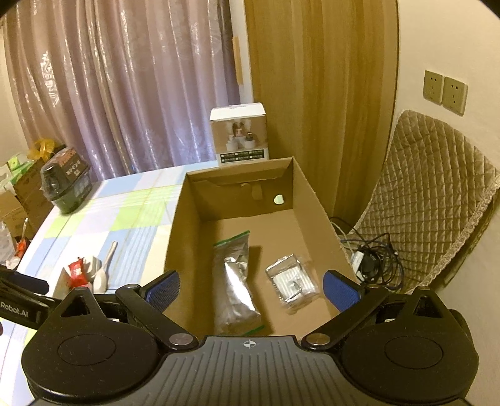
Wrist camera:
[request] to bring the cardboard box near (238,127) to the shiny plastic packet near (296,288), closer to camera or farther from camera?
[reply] closer
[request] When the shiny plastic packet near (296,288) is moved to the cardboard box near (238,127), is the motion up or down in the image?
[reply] up
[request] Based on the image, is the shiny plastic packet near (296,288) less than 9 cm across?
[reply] Yep.
